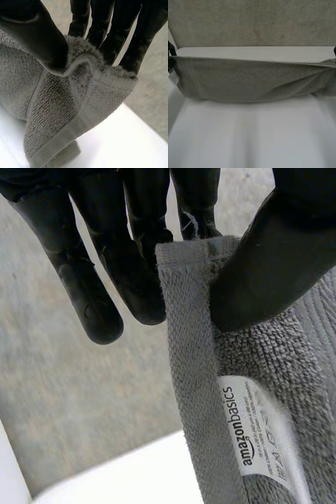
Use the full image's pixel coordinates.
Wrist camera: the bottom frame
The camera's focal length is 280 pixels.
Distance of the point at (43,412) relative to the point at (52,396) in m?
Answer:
0.038 m.
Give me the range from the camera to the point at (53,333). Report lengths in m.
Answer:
0.635 m.
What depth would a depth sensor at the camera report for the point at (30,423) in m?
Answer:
0.622 m.
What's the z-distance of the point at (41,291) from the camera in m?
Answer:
0.632 m.
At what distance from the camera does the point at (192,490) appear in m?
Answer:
0.431 m.
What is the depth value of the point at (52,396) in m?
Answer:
0.631 m.
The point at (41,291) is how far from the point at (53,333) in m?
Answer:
0.098 m.
